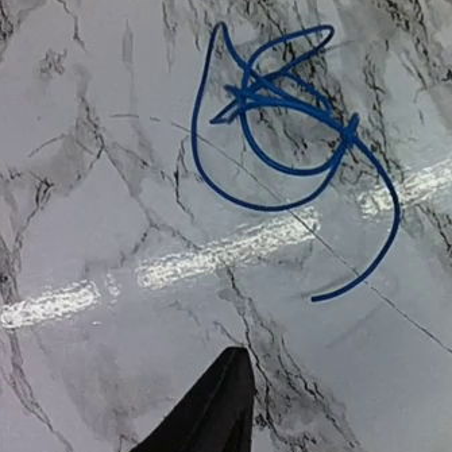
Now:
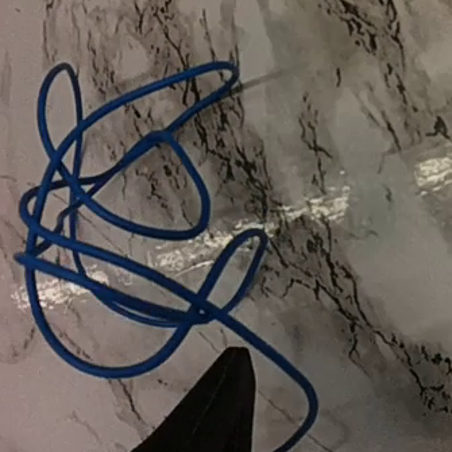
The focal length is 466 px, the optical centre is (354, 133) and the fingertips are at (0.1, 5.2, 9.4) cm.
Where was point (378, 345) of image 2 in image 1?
[418, 214]
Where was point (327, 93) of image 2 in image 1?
[380, 55]
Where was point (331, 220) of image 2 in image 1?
[386, 132]
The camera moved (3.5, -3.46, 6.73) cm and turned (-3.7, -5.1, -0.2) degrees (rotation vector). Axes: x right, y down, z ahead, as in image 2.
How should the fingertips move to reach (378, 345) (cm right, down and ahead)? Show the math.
Match in image 1: (418, 214)
Lens distortion: too large to triangulate
Depth by eye ≈ 11.3 cm
Right of the camera ≈ 0.6 cm
Down from the camera ≈ 5.5 cm
From the fingertips = (right, down, depth) - fingertips = (0.6, 5.5, 11.3) - (0.1, 5.2, 9.4) = (0.5, 0.3, 1.9) cm
Is that point where the fingertips would close? no
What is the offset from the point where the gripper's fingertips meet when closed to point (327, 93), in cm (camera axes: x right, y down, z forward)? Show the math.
Match in image 1: (380, 55)
Lens distortion: small
Without the rotation = (380, 55) rotated by (3.7, 5.1, 0.2) degrees = (423, 23)
Parallax in x = 423 - 327 = 96 px
Pixels from centre = 423 - 354 = 69 px
Depth = (focal length * move right - pixels from centre * move ahead) / parallax = (466 * 3.5 - 69 * 6.73) / 96 = (1631 - 464.37) / 96 = 1166.63 / 96 = 12.2 cm
Right of the camera = (x - centre x) * depth / focal length = (327 - 354) * 12.2 / 466 = -0.7 cm
Down from the camera = (y - centre y) * depth / focal length = (93 - 133) * 12.2 / 466 = -1.0 cm
From the fingertips = (right, down, depth) - fingertips = (-0.7, -1.0, 12.2) - (0.1, 5.2, 9.4) = (-0.8, -6.2, 2.8) cm
Is that point where the fingertips would close? no
